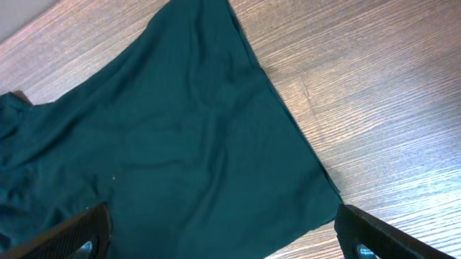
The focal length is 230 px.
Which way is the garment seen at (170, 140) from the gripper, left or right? The garment seen at (170, 140) is positioned to the gripper's left.
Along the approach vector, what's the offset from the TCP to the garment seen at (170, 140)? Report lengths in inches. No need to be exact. In the pointing direction, the distance still to close between the jaws and the garment seen at (170, 140) is 10 inches.
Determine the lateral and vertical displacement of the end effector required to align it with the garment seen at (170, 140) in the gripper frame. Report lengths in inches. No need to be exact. The alignment correction needed for the garment seen at (170, 140) in the gripper's own frame is 4 inches to the left and 4 inches down.
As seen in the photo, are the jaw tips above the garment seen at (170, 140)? No.
